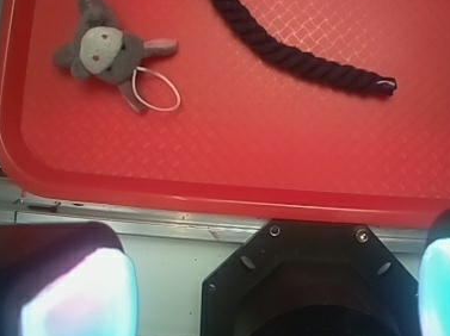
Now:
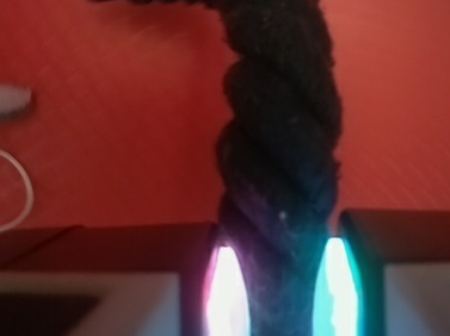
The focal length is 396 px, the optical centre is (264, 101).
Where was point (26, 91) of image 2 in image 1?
[174, 40]
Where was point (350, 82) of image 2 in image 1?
[339, 9]
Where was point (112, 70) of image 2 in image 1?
[214, 24]
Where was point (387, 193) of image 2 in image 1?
[379, 69]
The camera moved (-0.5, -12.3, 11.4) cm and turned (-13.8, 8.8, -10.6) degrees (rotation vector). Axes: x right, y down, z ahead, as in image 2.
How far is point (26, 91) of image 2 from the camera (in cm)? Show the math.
Match in image 1: (174, 40)
Lens distortion: too large to triangulate
Depth ≈ 14.3 cm
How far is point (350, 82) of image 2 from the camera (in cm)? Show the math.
Match in image 1: (339, 9)
Lens distortion: small
Without the rotation = (339, 9) rotated by (13.8, -8.8, 10.6) degrees = (307, -85)
Disparity in y = -85 − 82 = -167 px
Pixels from centre = -85 − 101 = -186 px
Depth = (focal length × move down − pixels from centre × move ahead) ÷ disparity = (396 × (-12.3) − (-186) × 11.4) ÷ (-167) = (-4870.8 − (-2120.4)) ÷ (-167) = -2750.4 ÷ (-167) = 16.5 cm
